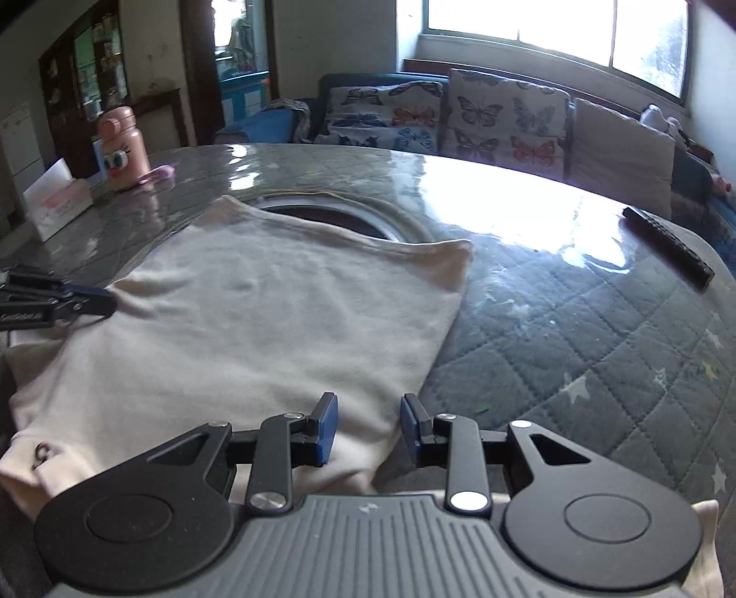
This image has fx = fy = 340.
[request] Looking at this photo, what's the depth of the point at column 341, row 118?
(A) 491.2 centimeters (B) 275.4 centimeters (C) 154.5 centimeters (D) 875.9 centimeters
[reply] (C) 154.5 centimeters
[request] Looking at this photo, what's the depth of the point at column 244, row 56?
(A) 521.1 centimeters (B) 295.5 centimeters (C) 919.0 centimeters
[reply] (B) 295.5 centimeters
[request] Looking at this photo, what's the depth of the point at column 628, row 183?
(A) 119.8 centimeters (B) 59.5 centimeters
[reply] (A) 119.8 centimeters
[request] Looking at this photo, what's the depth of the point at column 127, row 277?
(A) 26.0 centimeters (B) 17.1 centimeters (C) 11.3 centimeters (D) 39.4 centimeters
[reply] (A) 26.0 centimeters
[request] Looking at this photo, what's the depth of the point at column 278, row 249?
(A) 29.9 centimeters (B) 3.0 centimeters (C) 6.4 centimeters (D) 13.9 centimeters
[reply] (A) 29.9 centimeters
